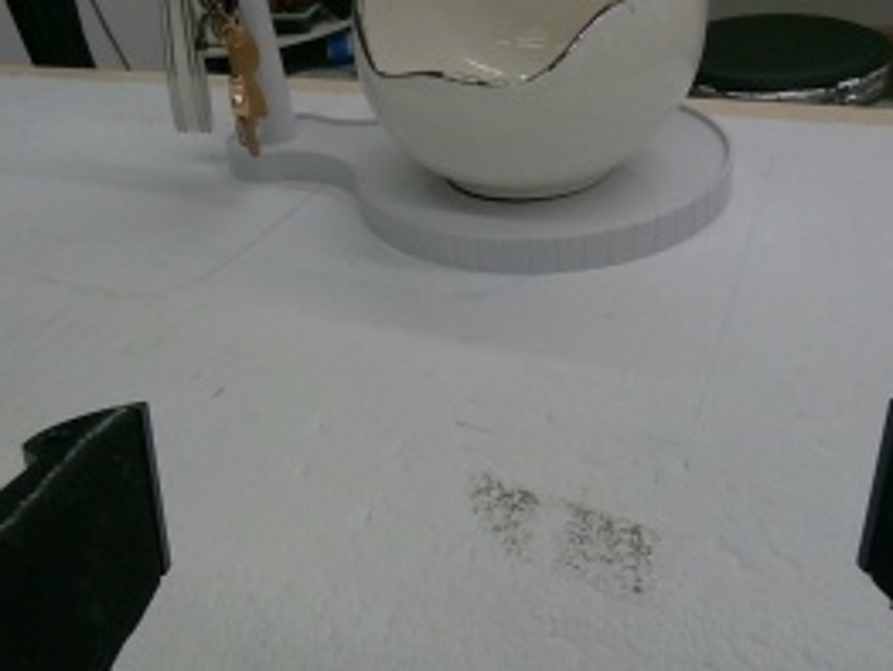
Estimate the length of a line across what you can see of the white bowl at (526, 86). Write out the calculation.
Real size ≈ 11.8 cm
Edge pixels: (369, 97), (683, 97)
Size in pixels = 683 - 369 = 314 px
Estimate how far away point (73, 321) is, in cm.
29.4
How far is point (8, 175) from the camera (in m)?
0.432
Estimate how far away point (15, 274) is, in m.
0.333
